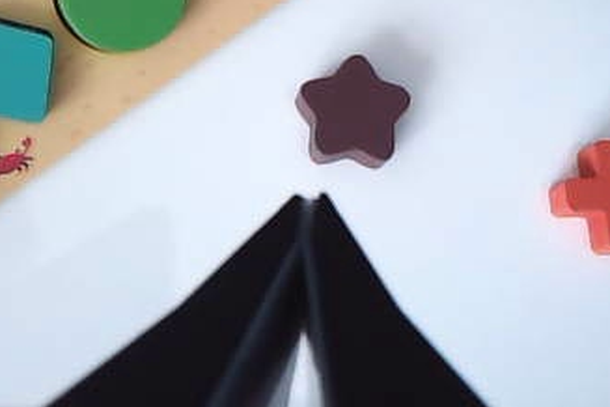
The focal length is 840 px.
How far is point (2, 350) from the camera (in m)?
0.227
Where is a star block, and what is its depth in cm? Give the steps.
Pixel: (349, 107)
Opposite edges: (333, 160), (366, 60)
Apparent span = √((366 - 333)² + (160 - 60)²) = 105 px
Real span ≈ 3.3 cm
Distance from the camera = focal length · real span / apparent span = 840 · 3.3 / 105 = 26.4 cm
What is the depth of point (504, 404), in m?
0.250
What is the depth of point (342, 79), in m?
0.261
